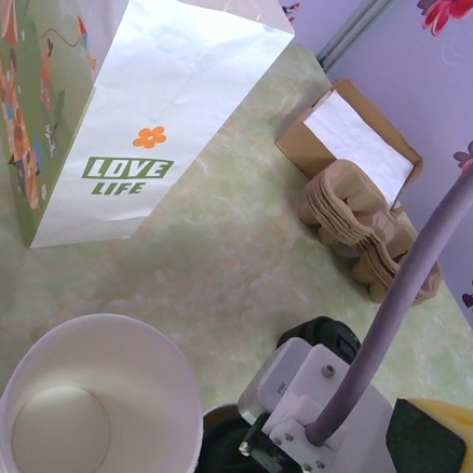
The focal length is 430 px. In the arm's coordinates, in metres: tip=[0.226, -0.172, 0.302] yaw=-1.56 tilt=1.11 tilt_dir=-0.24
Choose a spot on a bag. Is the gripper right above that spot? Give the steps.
Bag: at (115, 91)
Where the gripper would land: (34, 463)
Offset right in the image ~ -0.008 m (measured in the arm's xy plane; from this camera angle, the point appears right of the landing spot)
Offset up in the image ~ 0.194 m
Image right, in the arm's axes = (cos(yaw), sin(yaw)) = (cos(-1.56), sin(-1.56)) = (0.011, -1.000)
Image up, in the arm's axes = (-sin(yaw), cos(yaw)) = (1.000, 0.011)
Move = offset right * image right + offset up * image up = -0.008 * (0.011, -1.000) + 0.194 * (1.000, 0.011) = (0.194, 0.010) m
Target = tip + move = (0.226, -0.172) + (0.194, 0.010) = (0.420, -0.162) m
Length of the move = sqrt(0.194**2 + 0.010**2) = 0.194 m
Lined up (within 0.02 m)? 0.194 >= 0.02, so no
